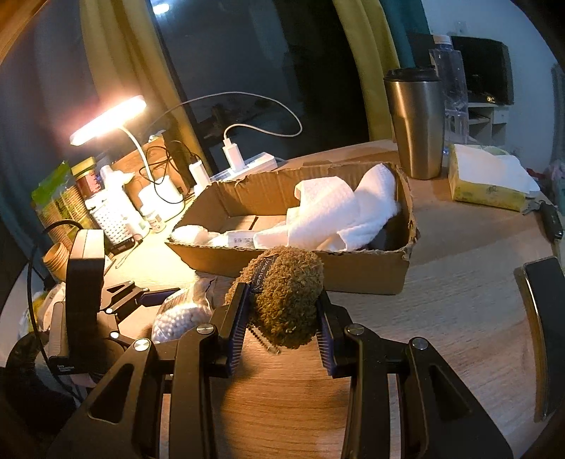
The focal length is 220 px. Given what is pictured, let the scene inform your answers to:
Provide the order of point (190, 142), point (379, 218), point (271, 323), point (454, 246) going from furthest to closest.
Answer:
point (190, 142)
point (454, 246)
point (379, 218)
point (271, 323)

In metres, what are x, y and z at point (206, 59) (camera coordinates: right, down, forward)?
(-0.269, -0.632, 0.586)

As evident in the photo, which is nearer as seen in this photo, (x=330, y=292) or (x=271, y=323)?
(x=271, y=323)

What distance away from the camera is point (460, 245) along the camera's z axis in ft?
0.565

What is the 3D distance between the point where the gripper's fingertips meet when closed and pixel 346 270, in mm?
58

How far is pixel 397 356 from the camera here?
0.204ft

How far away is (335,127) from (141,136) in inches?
29.25

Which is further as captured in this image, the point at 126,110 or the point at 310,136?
the point at 310,136

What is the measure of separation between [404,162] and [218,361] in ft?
1.127

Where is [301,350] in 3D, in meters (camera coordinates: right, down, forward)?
(0.018, 0.099, 0.161)

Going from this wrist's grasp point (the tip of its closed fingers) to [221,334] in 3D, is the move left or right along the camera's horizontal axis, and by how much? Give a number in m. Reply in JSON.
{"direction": "left", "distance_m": 0.024}

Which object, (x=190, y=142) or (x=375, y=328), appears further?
(x=190, y=142)

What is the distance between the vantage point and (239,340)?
3.27 inches

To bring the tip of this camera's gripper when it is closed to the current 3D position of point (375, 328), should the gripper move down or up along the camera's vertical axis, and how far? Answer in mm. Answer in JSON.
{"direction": "down", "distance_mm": 43}

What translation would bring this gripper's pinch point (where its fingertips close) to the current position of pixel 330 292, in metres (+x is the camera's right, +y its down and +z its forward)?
(0.047, 0.021, 0.066)

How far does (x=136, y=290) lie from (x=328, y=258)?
21.4cm

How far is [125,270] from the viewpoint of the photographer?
34.1 centimetres

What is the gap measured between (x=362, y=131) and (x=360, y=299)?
872mm

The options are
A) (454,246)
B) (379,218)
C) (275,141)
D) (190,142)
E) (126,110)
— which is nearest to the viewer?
(379,218)

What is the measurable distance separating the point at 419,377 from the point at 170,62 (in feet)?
2.981

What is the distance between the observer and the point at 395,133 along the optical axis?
10.66 inches

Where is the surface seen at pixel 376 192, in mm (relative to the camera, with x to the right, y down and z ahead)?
(84, -33, 173)

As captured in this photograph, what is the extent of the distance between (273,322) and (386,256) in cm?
8.6

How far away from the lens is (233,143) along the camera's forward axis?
44.7 centimetres

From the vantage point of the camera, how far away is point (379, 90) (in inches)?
25.35

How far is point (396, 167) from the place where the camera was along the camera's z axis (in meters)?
0.198

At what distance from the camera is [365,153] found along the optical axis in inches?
15.59
